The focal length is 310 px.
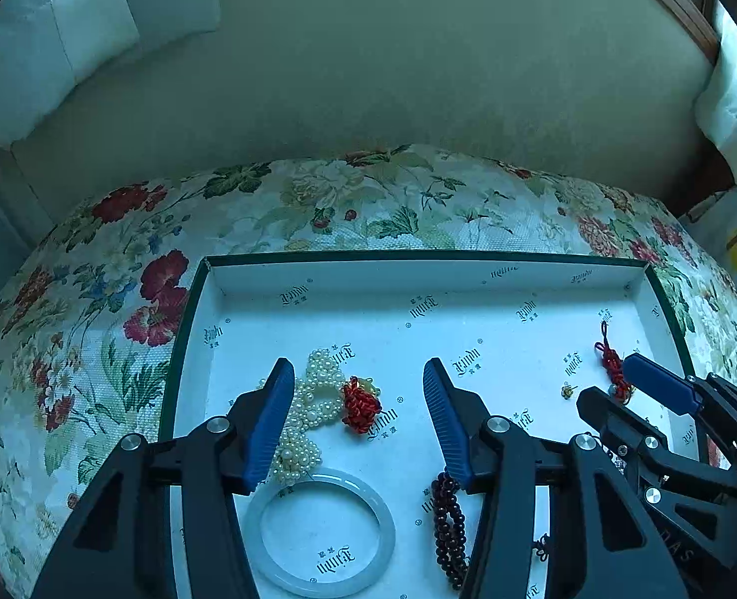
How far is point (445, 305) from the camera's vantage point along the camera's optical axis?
184 mm

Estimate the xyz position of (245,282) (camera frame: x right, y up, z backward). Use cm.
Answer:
(-7.0, 0.9, -16.7)

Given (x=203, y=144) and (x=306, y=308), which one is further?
(x=203, y=144)

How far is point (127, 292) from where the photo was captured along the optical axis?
19.8 cm

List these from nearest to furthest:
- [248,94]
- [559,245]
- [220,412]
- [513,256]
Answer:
1. [220,412]
2. [513,256]
3. [559,245]
4. [248,94]

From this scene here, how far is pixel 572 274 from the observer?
180 mm

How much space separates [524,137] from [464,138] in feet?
0.310

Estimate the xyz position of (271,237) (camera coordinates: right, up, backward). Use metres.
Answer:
(-0.075, 0.048, -0.227)

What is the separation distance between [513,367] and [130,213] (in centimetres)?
37.6

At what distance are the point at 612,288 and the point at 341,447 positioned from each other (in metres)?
0.233

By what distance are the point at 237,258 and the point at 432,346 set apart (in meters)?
0.118

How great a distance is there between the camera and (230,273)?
6.32 inches

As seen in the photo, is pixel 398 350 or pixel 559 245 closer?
pixel 398 350

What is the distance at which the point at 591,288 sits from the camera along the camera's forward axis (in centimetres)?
19.1

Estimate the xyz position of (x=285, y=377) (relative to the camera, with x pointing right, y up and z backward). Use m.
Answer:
(-0.030, -0.028, -0.106)

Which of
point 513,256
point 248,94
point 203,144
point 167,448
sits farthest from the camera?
point 203,144

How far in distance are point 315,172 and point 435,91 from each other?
6.96 inches

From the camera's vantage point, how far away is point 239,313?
17.3 cm

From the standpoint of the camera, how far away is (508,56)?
249 millimetres

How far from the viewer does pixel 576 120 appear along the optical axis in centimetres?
31.5

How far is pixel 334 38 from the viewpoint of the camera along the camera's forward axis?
0.230m

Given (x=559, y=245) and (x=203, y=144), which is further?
(x=203, y=144)
